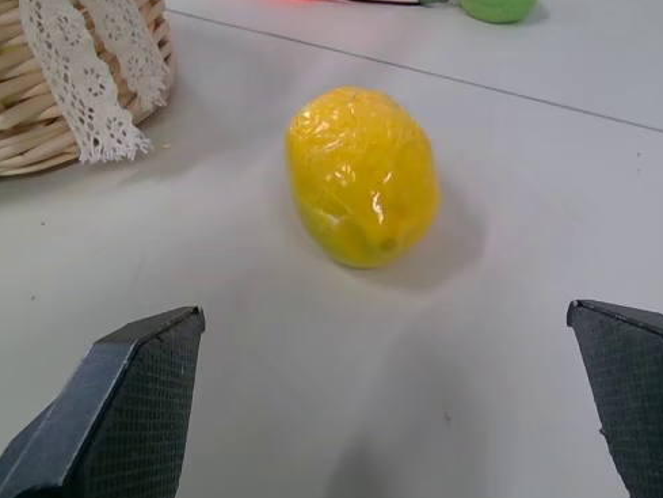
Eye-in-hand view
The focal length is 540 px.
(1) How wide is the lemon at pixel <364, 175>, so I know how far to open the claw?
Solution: Around 5.0 cm
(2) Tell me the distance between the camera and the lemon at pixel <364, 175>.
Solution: Around 17.2 cm
